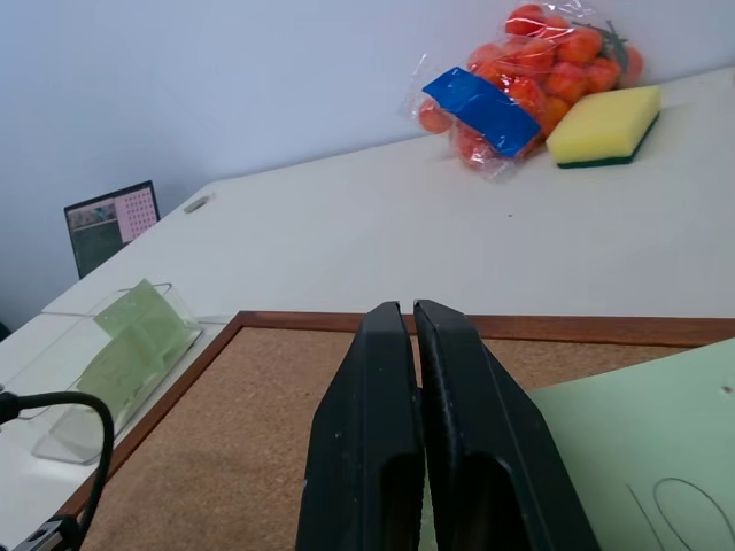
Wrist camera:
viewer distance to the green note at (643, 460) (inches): 3.0
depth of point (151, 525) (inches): 9.3
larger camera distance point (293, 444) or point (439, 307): point (293, 444)
